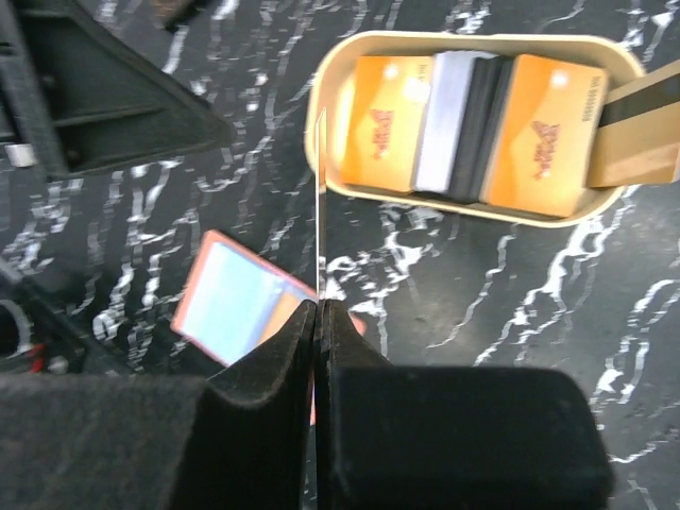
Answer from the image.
I need to know if the spot at pixel (487, 22) is closer than 120 mm to the camera. Yes or no?
no

The spot at pixel (562, 60) or the spot at pixel (105, 341), farther from camera?
the spot at pixel (105, 341)

Estimate how far from the lens the spot at pixel (89, 181) is.
around 416 mm

The spot at pixel (277, 149) to the spot at pixel (6, 321), how far?
around 357 mm

Estimate how far from the lens the spot at pixel (245, 170) is.
around 349 mm

